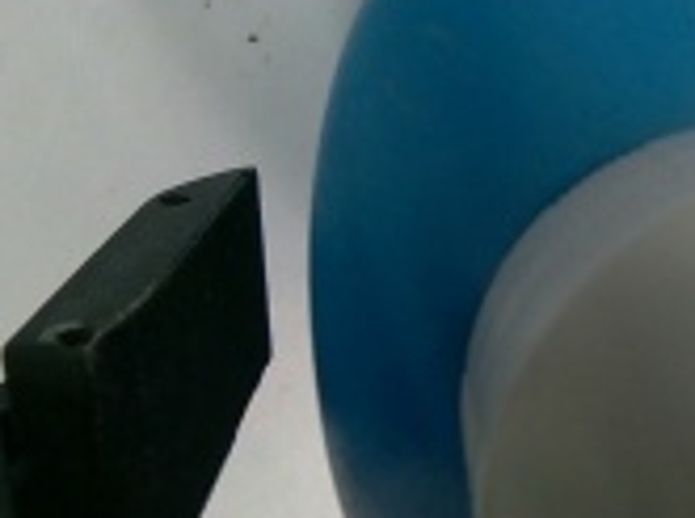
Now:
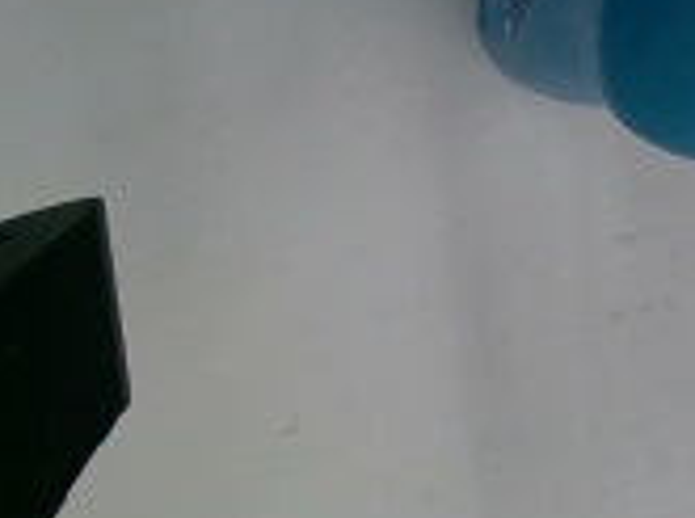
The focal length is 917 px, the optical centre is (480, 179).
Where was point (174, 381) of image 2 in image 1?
out of view
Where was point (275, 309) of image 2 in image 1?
out of view
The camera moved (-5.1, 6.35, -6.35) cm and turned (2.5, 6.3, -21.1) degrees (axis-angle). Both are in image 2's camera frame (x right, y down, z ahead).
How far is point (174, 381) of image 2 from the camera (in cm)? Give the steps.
Same point in image 1: out of view, so can't triangulate
Depth ≈ 29.6 cm
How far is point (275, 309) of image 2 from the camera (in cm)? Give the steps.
Same point in image 1: out of view, so can't triangulate
Depth ≈ 29.6 cm
